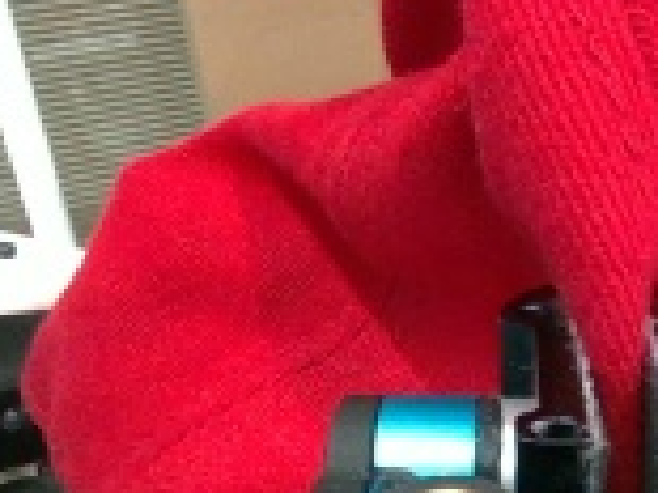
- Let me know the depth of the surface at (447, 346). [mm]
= 154
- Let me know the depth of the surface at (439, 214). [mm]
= 140
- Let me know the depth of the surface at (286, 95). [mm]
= 1857
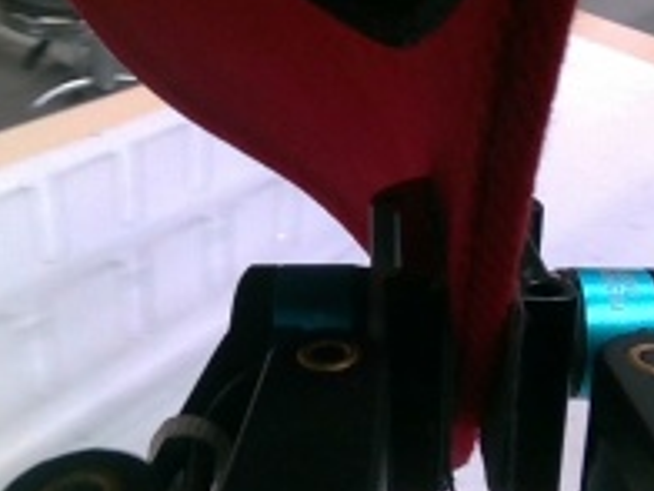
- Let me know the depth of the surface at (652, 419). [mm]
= 62
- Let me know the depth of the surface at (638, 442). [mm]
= 63
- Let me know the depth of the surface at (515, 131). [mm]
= 69
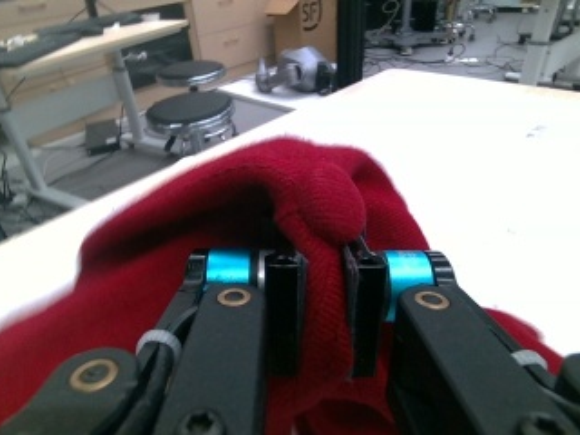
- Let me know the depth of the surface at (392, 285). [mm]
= 84
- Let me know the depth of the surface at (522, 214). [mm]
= 380
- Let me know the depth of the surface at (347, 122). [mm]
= 593
